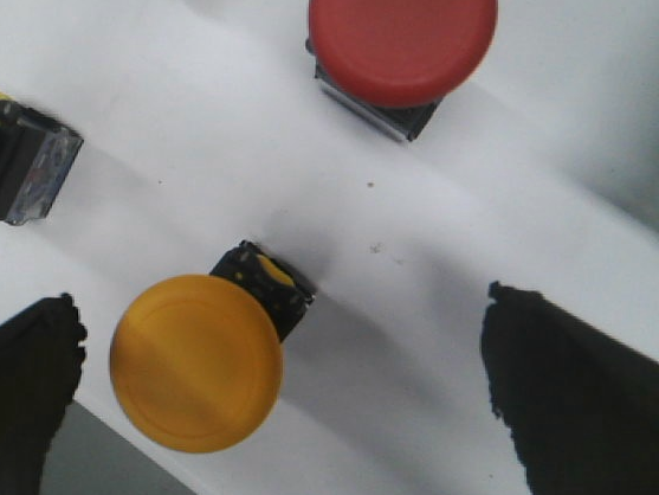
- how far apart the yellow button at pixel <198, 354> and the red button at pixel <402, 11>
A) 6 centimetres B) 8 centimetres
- B)
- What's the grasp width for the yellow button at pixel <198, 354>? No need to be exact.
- 4 centimetres
